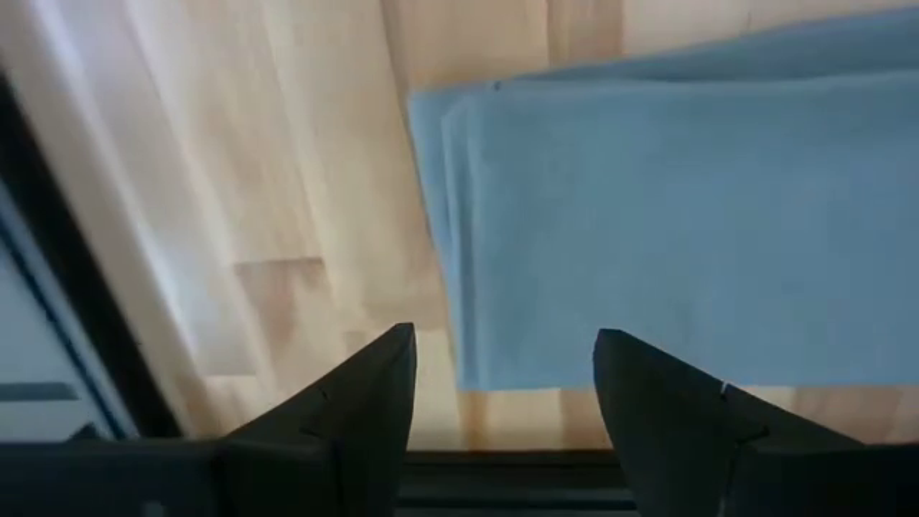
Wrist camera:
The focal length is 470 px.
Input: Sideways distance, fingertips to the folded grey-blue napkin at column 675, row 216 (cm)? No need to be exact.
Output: right by 6
